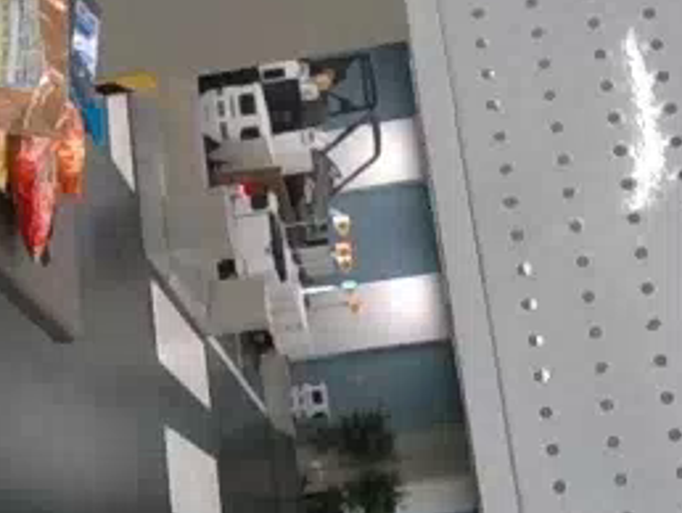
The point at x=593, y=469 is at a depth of 44 cm.
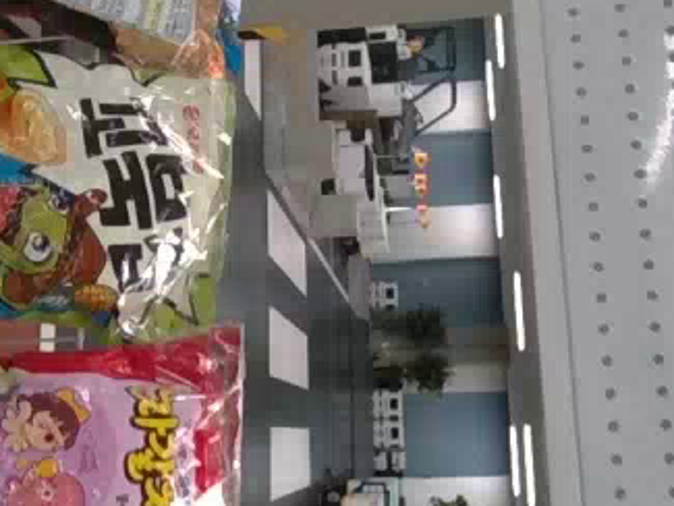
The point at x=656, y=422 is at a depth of 40 cm.
